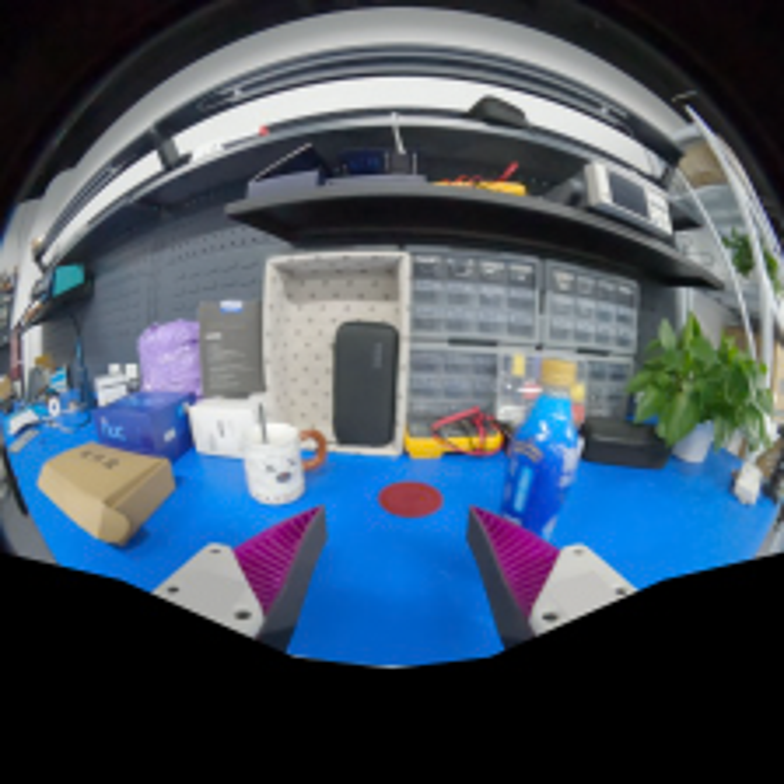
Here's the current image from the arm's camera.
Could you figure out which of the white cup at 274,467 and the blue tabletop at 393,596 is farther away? The white cup, I'd say.
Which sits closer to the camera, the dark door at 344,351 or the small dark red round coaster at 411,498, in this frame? The small dark red round coaster is the nearer one.
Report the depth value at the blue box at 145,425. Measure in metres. Estimated at 0.380 m.
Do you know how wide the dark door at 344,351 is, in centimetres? Just about 10.2 cm.
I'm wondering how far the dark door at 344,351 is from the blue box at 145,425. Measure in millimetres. Straight line: 377 mm.
